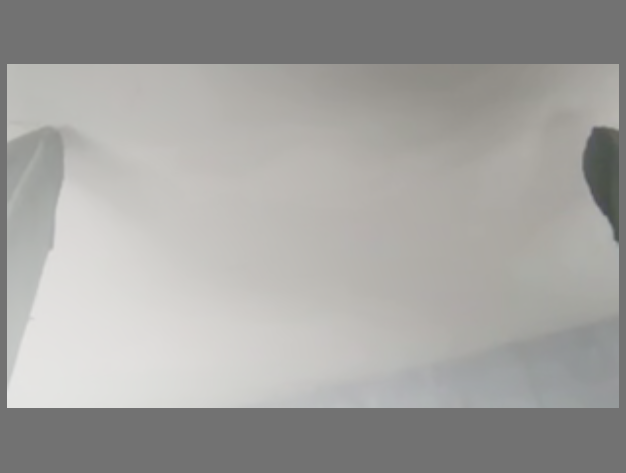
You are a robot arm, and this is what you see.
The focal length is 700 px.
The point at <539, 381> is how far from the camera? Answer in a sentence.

The estimated depth of the point at <539, 381> from the camera is 72.9 cm.

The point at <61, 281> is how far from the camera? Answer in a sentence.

Measured from the camera, the point at <61, 281> is 27.1 cm away.

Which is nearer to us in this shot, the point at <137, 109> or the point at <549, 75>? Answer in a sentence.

In the comparison between the point at <137, 109> and the point at <549, 75>, the closer to the camera is the point at <137, 109>.

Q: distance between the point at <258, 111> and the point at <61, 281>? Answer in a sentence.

The point at <258, 111> and the point at <61, 281> sit about 13.5 cm from each other.

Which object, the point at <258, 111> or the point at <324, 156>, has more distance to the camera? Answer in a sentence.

As for the point at <258, 111> and the point at <324, 156>, the farther away is the point at <324, 156>.

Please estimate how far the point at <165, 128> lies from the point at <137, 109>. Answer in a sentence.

The Euclidean distance from the point at <165, 128> to the point at <137, 109> measures 1.2 cm.

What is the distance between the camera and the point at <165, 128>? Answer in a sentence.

The point at <165, 128> appears at a camera distance of 17.7 cm.

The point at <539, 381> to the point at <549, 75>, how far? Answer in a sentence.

The distance of the point at <539, 381> from the point at <549, 75> is about 59.1 cm.

